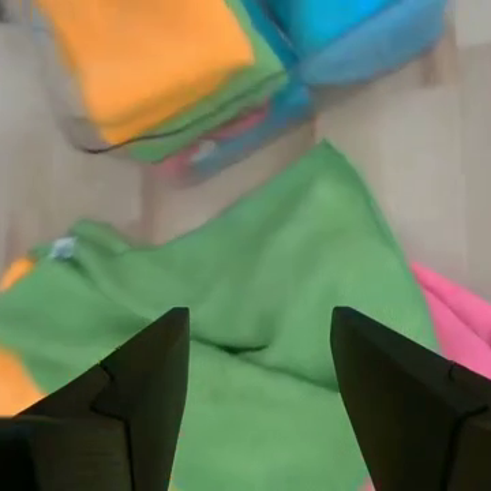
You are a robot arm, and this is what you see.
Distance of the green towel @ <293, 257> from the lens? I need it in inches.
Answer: 10.7
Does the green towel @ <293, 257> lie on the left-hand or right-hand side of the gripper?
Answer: right
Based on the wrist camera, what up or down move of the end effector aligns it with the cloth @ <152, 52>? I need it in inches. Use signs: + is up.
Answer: +2.8
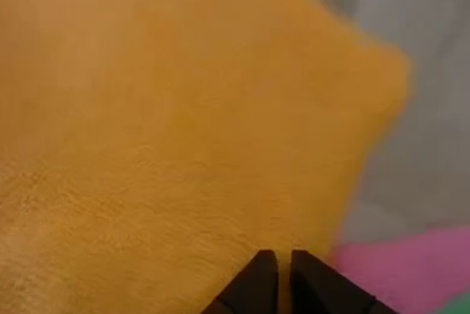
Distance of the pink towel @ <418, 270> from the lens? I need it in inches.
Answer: 4.3
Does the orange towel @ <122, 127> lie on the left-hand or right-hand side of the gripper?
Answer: left
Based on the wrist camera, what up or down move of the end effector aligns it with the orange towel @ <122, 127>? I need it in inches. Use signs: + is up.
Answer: +1.5
